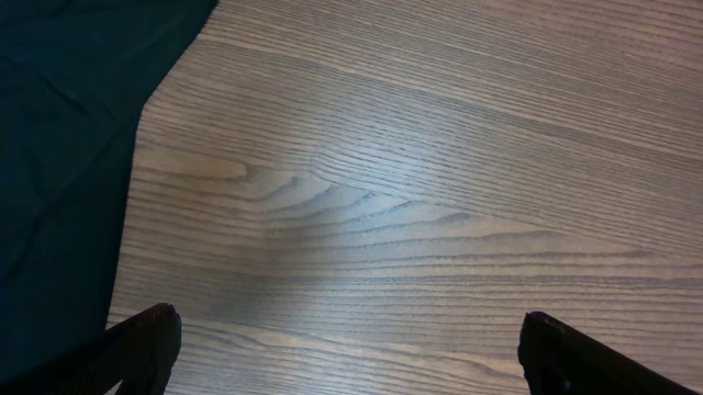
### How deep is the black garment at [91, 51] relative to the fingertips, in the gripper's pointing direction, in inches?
7.7 inches

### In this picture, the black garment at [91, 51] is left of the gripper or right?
left

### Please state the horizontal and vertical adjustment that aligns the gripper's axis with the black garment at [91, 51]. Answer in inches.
7.2 inches to the left; 2.2 inches up

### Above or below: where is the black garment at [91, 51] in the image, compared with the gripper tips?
above

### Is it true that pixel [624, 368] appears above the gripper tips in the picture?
no

